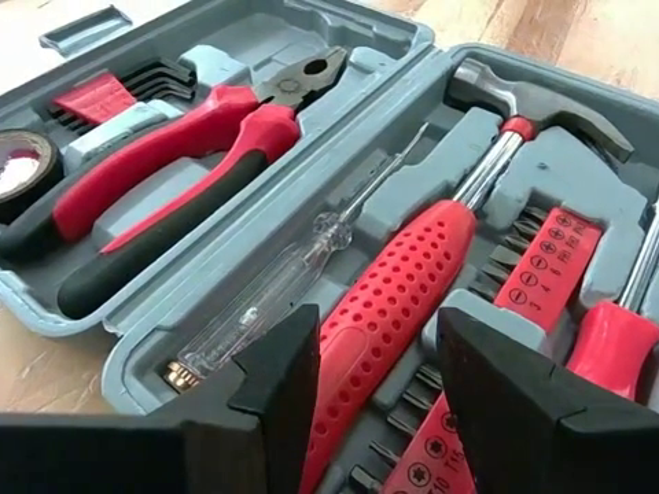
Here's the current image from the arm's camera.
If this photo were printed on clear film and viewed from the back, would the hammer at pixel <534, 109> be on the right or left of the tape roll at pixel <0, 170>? left
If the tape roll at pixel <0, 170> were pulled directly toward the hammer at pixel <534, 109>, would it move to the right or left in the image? right
